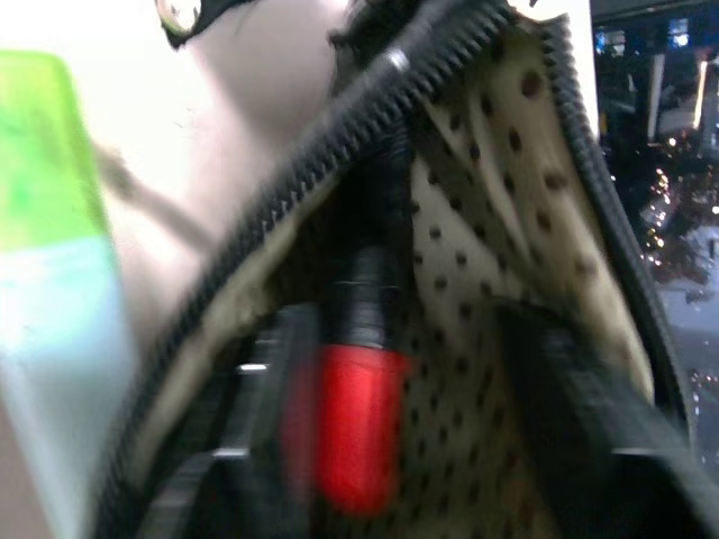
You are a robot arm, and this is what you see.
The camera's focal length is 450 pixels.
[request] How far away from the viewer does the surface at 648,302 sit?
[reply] 0.069 m.
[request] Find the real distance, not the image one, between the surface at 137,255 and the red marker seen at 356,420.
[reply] 0.069 m.
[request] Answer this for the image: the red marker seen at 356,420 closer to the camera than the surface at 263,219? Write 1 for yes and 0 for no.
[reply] 0
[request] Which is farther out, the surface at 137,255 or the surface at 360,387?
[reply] The surface at 137,255.
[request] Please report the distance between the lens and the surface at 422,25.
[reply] 0.065 m.
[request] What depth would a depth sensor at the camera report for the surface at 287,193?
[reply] 0.068 m.
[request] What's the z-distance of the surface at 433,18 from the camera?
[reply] 0.065 m.
